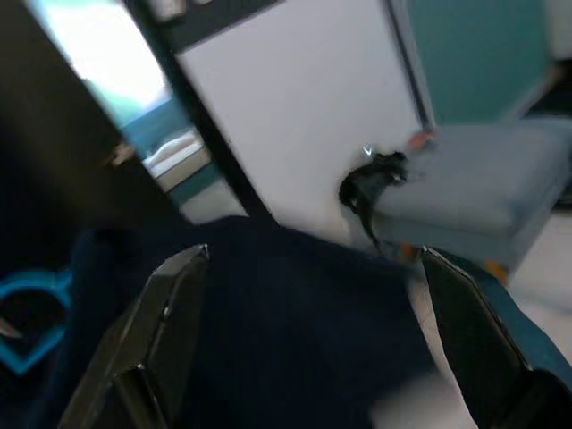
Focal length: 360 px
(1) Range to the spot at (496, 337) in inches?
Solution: 2.9 in
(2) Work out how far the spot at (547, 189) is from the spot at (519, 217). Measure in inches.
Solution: 5.4 in
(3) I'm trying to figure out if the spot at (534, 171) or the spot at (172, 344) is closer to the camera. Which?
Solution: the spot at (172, 344)
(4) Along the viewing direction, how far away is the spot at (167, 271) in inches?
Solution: 3.6 in
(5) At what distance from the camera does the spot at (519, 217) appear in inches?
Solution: 35.2 in
